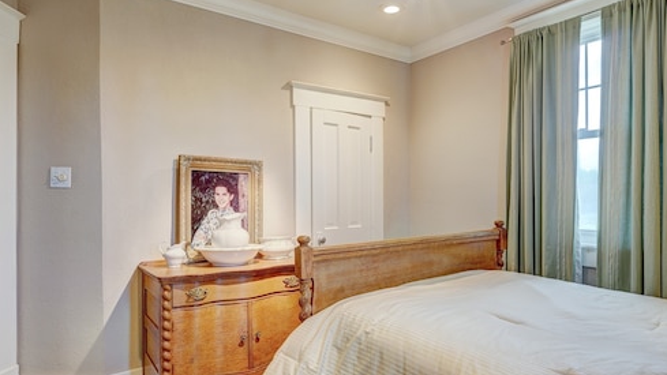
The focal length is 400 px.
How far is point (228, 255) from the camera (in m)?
2.334
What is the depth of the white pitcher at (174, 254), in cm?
236.5
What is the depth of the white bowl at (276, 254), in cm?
257.6
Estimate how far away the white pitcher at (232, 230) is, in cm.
238.9
